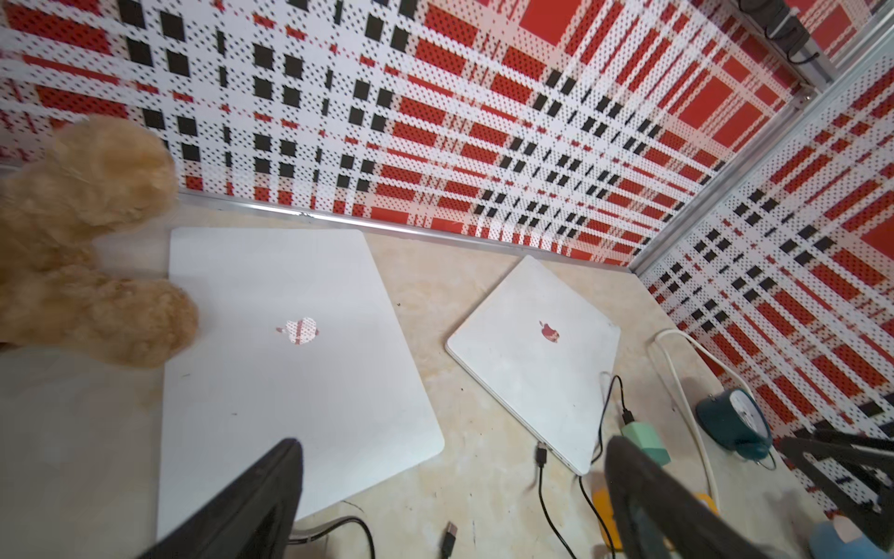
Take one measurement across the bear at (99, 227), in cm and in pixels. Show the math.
Real span ≈ 15.4 cm
Opposite edges: (99, 115), (99, 359)
Span in the image = 359 - 115 = 244 px
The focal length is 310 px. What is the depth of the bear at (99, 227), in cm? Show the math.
Distance from the camera = focal length × real span / span in the image = 310 × 15.4 / 244 = 19.6 cm
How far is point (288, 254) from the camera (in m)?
0.38
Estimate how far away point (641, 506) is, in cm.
7.8
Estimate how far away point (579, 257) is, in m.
0.77
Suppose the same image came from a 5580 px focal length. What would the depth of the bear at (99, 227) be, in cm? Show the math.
Distance from the camera = focal length × real span / span in the image = 5580 × 15.4 / 244 = 352.2 cm
